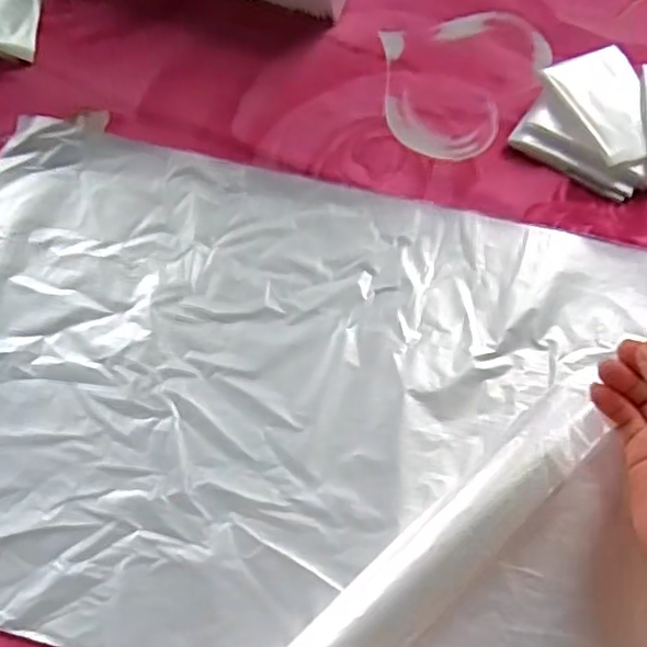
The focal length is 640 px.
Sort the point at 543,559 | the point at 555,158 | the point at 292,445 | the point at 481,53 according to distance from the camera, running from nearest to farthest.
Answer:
1. the point at 543,559
2. the point at 292,445
3. the point at 555,158
4. the point at 481,53

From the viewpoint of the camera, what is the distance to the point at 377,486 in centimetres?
34.8

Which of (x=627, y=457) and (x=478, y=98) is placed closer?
(x=627, y=457)

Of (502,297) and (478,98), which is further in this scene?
(478,98)

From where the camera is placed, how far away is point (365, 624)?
27.2 cm

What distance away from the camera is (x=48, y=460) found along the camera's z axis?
36.9 cm

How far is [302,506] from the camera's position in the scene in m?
0.35

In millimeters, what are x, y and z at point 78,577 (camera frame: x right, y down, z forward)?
(-132, 140, 337)

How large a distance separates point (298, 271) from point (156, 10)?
24.0 centimetres

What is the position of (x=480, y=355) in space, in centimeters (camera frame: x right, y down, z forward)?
(9.3, 2.2, 37.3)

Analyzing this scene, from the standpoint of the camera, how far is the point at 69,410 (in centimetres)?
38.0

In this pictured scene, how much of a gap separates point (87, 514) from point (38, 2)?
366mm

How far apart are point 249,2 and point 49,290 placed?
253 mm

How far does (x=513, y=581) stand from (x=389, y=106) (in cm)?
31.7

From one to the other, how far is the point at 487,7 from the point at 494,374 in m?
0.28

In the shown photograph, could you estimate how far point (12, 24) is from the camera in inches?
19.23

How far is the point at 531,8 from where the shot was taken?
482 millimetres

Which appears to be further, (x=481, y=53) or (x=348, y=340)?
(x=481, y=53)

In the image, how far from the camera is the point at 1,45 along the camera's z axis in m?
0.48

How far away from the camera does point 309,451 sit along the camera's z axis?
35.9 cm

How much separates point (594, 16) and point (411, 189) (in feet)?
0.61

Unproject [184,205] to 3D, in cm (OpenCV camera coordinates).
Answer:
(-8.7, -6.9, 43.3)

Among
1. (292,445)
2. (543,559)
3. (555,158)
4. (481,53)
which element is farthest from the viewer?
(481,53)
